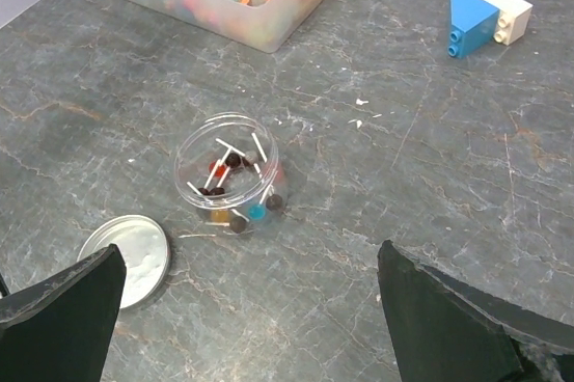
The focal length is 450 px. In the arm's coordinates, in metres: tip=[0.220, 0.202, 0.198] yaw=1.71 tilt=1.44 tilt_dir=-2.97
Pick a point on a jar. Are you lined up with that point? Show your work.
Jar: at (224, 196)
Spot straight below the gripper: (317, 369)
Offset right in the image ≈ -0.059 m
Offset up in the image ≈ 0.125 m
Image right, in the arm's axes = (cos(yaw), sin(yaw)) = (cos(1.71), sin(1.71)) = (-0.139, 0.990)
Image up, in the arm's axes = (-sin(yaw), cos(yaw)) = (-0.990, -0.139)
Move = offset right × image right + offset up × image up = -0.059 × (-0.139, 0.990) + 0.125 × (-0.990, -0.139) = (-0.116, -0.076) m
Goal = tip + move = (0.220, 0.202) + (-0.116, -0.076) = (0.104, 0.126) m
Distance to move = √((-0.116)² + (-0.076)²) = 0.139 m
Lined up (within 0.02 m)? 0.139 ≥ 0.02, so no
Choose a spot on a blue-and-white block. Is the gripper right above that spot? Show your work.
Blue-and-white block: at (471, 10)
Spot straight below the gripper: (317, 369)
Offset right in the image ≈ 0.160 m
Offset up in the image ≈ 0.282 m
Image right, in the arm's axes = (cos(yaw), sin(yaw)) = (cos(1.71), sin(1.71)) = (-0.139, 0.990)
Image up, in the arm's axes = (-sin(yaw), cos(yaw)) = (-0.990, -0.139)
Move = offset right × image right + offset up × image up = 0.160 × (-0.139, 0.990) + 0.282 × (-0.990, -0.139) = (-0.301, 0.119) m
Goal = tip + move = (0.220, 0.202) + (-0.301, 0.119) = (-0.081, 0.321) m
Distance to move = √((-0.301)² + 0.119²) = 0.324 m
Lined up (within 0.02 m)? 0.324 ≥ 0.02, so no
